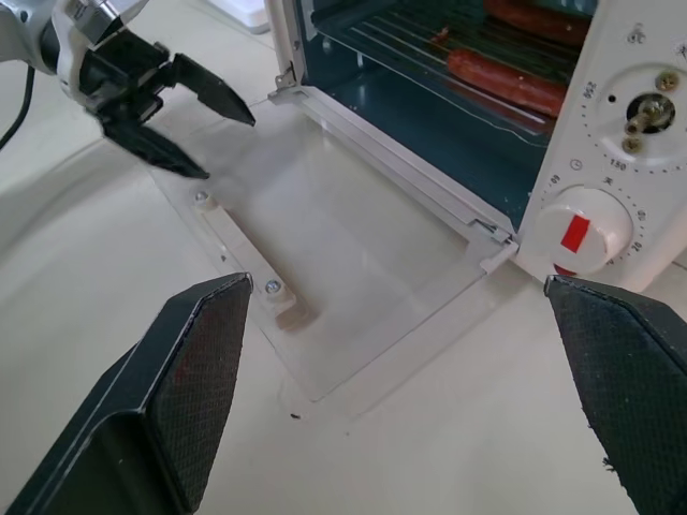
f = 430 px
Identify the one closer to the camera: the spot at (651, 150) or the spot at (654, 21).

spot at (654, 21)

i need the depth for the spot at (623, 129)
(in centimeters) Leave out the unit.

16.2

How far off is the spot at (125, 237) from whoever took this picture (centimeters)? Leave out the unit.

33.1

